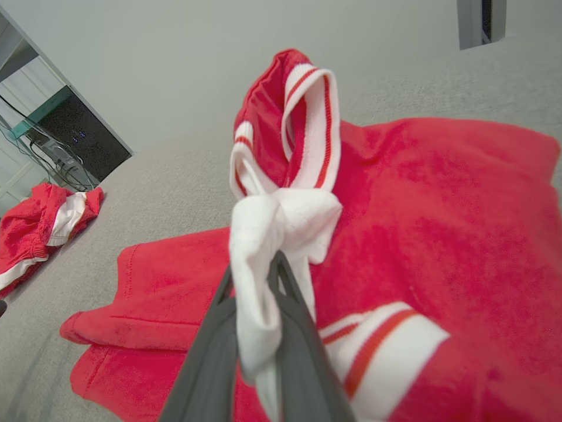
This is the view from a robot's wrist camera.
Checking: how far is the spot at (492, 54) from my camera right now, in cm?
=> Depth: 25.2 cm.
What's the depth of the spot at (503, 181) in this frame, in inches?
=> 5.4 in.
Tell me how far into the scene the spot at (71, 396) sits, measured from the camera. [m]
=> About 0.189 m from the camera.
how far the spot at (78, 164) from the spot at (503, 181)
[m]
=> They're about 1.588 m apart.
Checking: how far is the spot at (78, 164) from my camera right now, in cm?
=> Looks like 129.0 cm.
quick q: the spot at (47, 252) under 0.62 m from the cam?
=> yes
